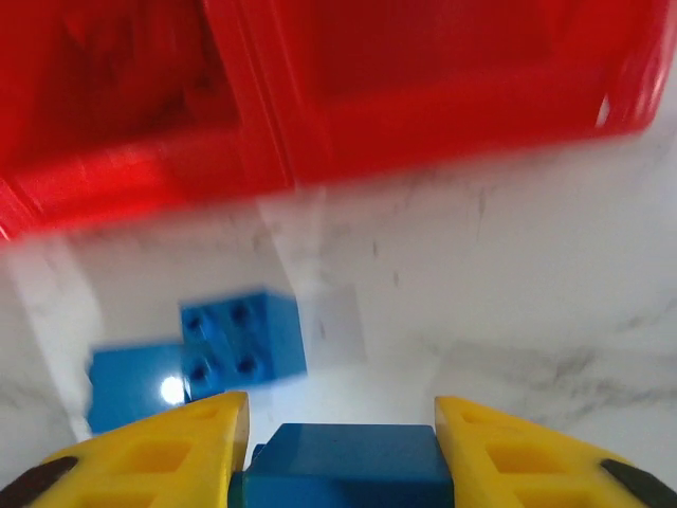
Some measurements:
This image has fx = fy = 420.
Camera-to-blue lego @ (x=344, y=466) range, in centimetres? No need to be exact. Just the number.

8

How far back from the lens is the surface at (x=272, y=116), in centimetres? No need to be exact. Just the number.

13

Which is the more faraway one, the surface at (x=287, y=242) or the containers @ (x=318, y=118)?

surface at (x=287, y=242)

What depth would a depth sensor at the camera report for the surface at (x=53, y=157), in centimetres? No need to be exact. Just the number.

18

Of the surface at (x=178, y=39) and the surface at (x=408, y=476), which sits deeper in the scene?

surface at (x=178, y=39)

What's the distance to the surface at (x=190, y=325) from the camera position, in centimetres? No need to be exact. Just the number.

14

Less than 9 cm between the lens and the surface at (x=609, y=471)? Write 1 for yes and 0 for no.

1

